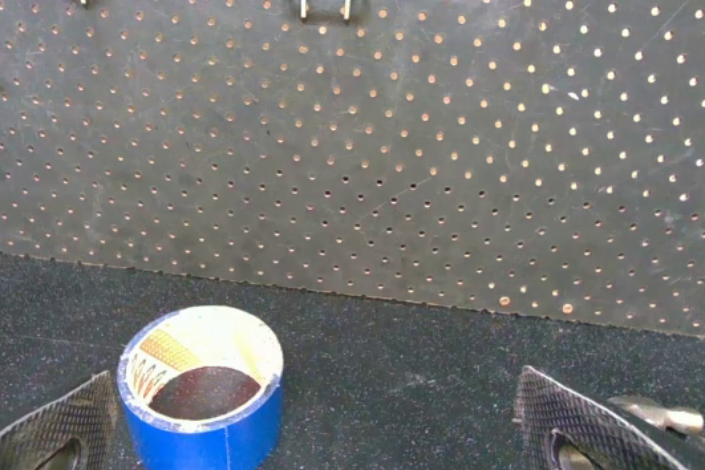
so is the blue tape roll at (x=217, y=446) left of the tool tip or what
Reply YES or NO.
YES
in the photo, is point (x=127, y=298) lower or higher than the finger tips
higher
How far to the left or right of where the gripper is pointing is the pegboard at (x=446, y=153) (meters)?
0.090 meters to the right
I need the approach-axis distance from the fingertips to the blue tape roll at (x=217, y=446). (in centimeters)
6.7 centimeters
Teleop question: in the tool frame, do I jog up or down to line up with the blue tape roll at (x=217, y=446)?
down
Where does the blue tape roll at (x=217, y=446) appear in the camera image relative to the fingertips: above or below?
below
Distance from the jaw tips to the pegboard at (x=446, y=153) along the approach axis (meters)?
0.239 meters
